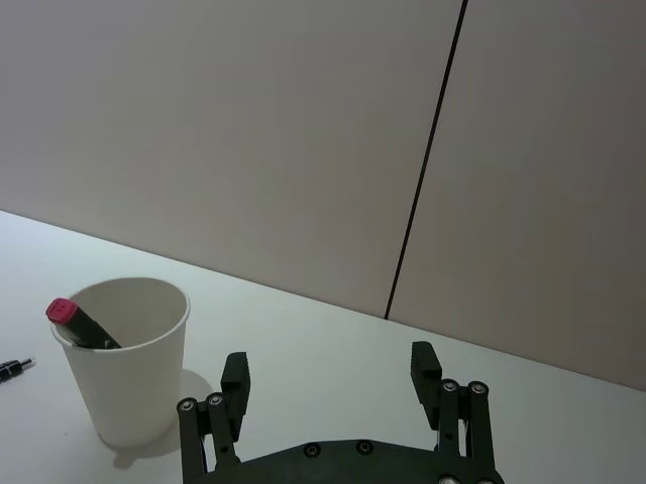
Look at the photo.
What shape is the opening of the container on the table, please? Round
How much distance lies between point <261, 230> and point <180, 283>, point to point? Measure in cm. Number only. 14.0
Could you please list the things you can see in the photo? Cup, marker, pen tip, gripper, table, wall panels
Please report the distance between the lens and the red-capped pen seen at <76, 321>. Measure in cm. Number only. 28.0
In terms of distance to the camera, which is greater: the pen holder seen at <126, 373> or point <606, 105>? point <606, 105>
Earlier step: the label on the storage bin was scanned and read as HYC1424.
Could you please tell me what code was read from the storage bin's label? The storage bin's label was read as HYC1424.
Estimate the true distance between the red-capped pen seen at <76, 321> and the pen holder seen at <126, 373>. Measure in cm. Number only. 6.4
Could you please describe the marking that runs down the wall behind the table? A thin, dark, slanted line
